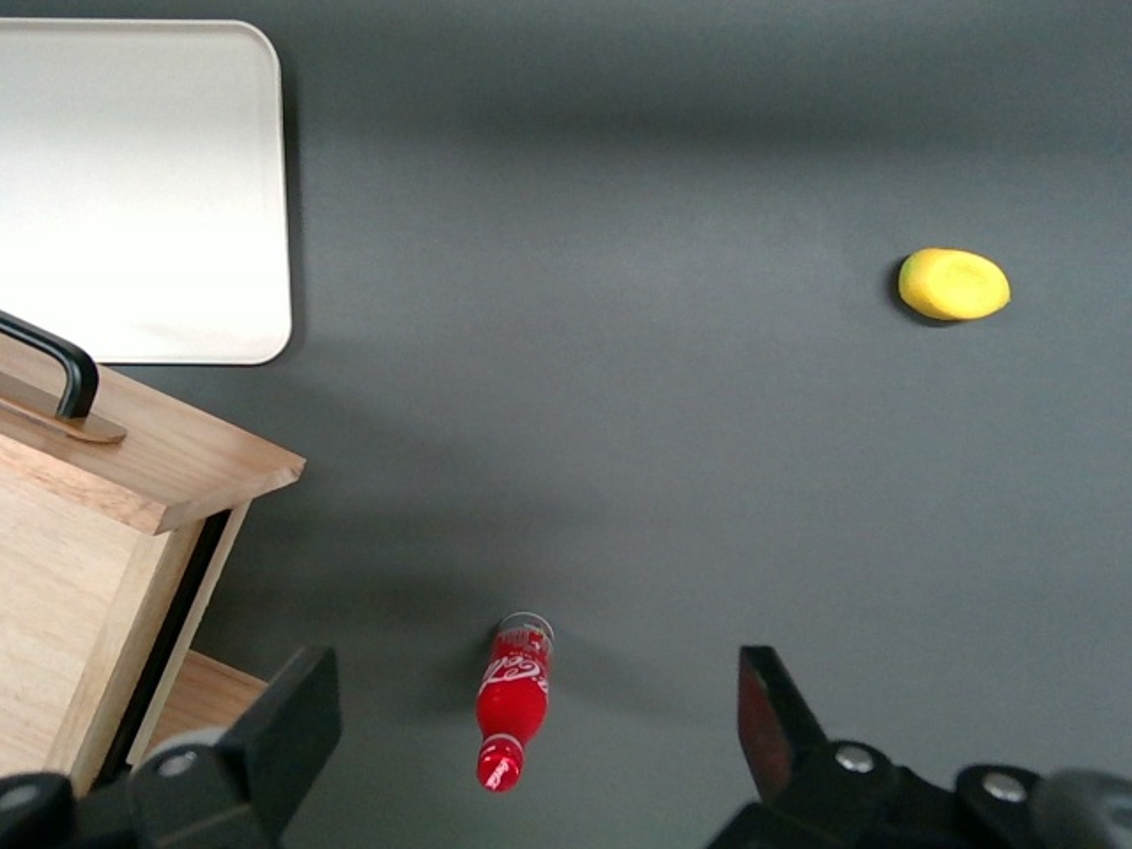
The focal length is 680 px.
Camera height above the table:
22.8 in
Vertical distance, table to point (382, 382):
0.0 in
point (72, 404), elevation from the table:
10.5 in
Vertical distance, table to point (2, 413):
11.1 in
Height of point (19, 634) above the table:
8.3 in
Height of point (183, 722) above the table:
3.6 in
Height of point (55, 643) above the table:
8.3 in
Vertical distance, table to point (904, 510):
0.0 in
